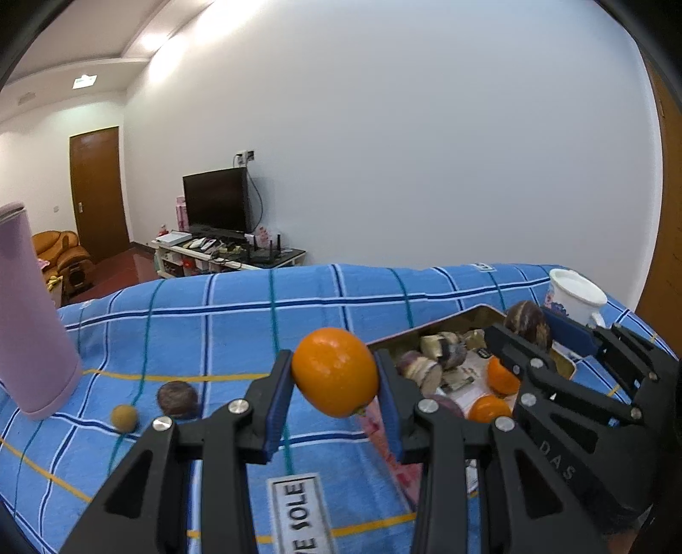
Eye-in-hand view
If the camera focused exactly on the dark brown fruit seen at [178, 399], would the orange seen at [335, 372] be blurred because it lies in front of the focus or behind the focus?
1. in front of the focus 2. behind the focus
1.
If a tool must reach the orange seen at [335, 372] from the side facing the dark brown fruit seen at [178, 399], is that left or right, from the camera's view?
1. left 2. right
1.
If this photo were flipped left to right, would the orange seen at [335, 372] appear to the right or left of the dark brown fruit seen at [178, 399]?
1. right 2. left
2.
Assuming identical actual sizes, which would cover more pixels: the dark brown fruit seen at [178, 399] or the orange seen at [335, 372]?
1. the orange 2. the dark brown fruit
1.
